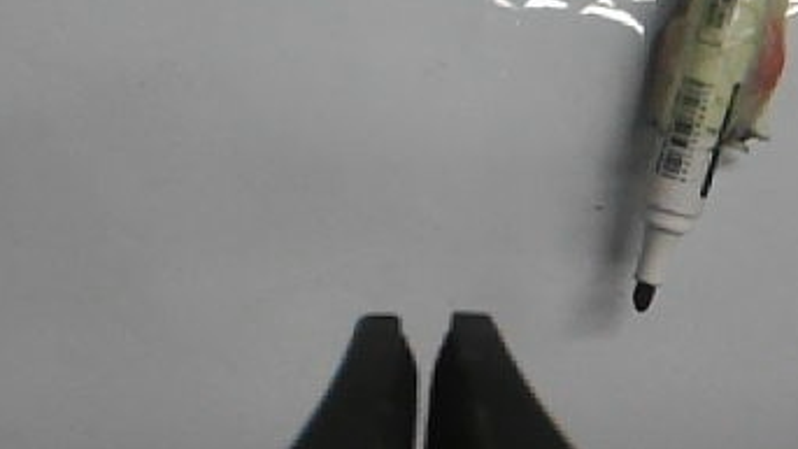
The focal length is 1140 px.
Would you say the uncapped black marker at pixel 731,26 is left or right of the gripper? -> Right
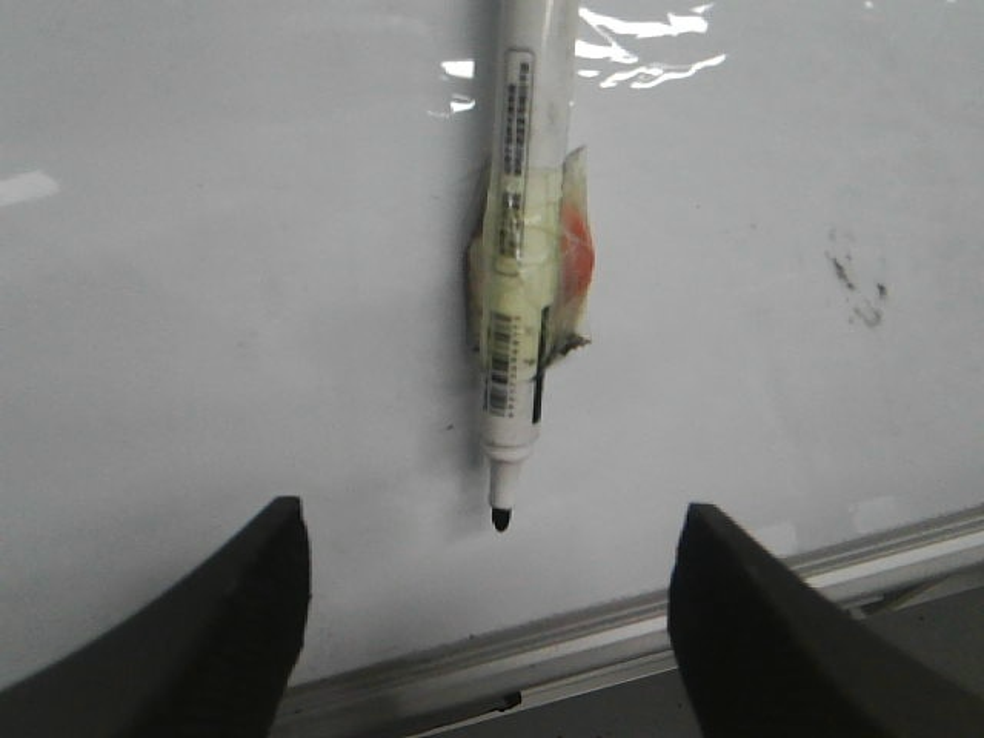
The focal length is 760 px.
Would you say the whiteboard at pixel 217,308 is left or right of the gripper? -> Left
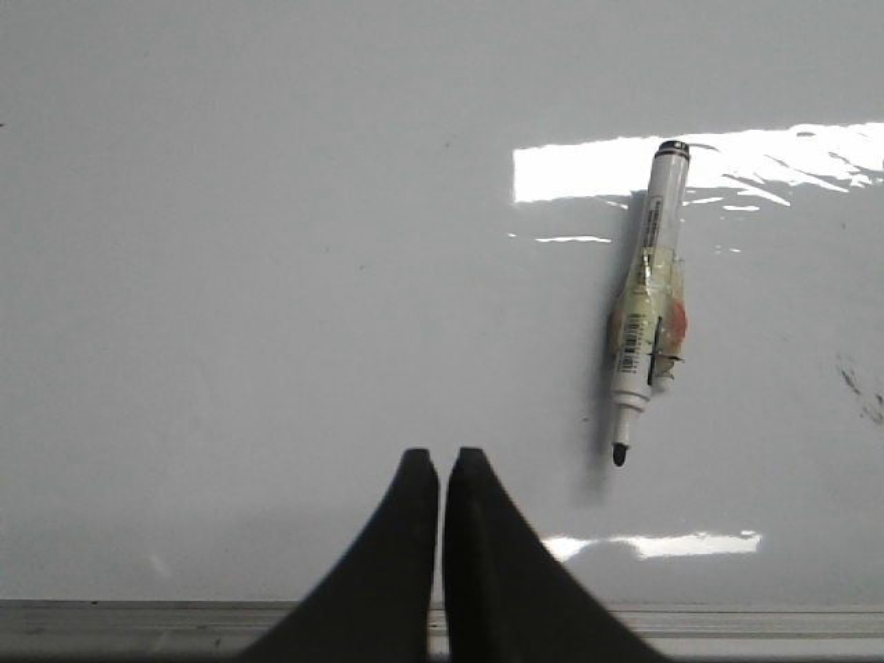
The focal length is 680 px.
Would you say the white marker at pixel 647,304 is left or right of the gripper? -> Right
